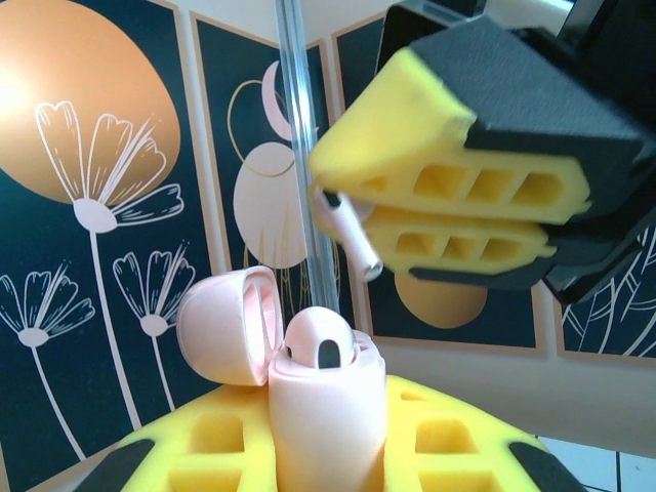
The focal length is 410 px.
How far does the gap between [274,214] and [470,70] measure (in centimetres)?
71.8

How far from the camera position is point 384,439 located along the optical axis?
0.063m

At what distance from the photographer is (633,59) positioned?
100 mm

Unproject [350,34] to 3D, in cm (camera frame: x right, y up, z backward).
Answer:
(4.7, 41.5, -78.1)

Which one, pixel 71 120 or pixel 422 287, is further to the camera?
pixel 422 287

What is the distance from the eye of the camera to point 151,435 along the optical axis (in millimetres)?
63

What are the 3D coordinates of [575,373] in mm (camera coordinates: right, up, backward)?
(397, -200, -640)

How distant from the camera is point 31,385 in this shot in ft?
1.495

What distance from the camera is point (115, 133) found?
1.802 feet

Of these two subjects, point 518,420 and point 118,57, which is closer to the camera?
point 118,57

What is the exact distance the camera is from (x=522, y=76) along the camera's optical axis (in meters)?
0.093

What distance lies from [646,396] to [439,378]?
31.5 centimetres

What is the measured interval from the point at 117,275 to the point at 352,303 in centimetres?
47.8

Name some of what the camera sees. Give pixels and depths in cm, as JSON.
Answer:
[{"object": "pink charging case", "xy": [323, 410], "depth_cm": 6.0}]

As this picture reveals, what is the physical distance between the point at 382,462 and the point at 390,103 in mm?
76

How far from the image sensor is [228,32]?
72.4 cm

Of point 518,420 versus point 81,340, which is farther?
point 518,420

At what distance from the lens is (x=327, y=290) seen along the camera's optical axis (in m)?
0.880
